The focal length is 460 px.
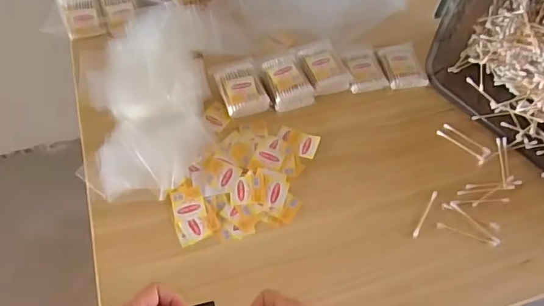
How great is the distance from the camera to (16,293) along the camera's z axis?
39.95 inches

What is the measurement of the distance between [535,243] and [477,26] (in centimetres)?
32.4

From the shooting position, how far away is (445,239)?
56.9 cm

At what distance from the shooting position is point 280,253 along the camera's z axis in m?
0.551

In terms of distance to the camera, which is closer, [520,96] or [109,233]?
[109,233]

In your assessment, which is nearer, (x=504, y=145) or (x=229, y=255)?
(x=229, y=255)

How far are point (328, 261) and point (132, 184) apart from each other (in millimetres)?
263

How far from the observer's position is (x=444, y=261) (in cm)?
55.5

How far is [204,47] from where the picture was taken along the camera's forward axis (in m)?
0.709

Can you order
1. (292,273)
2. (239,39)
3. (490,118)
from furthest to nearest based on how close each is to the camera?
1. (239,39)
2. (490,118)
3. (292,273)

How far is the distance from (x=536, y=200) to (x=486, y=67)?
0.223m

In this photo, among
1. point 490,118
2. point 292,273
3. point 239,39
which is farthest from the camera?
point 239,39

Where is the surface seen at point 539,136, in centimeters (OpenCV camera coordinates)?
(37.2, -2.2, 64.5)

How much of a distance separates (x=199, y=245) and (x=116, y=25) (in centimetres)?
39.9

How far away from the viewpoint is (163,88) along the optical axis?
63.5 centimetres

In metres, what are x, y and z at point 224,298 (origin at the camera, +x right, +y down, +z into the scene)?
(-0.053, 0.163, 0.520)

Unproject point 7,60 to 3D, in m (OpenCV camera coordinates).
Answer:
(-0.901, -0.314, 1.578)

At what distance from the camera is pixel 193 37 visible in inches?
27.59

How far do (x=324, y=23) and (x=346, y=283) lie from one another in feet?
1.413

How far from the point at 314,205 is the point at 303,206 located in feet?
0.045

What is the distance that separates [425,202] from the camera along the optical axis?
1.945ft

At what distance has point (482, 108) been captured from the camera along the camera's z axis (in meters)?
0.671

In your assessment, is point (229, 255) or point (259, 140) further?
point (259, 140)
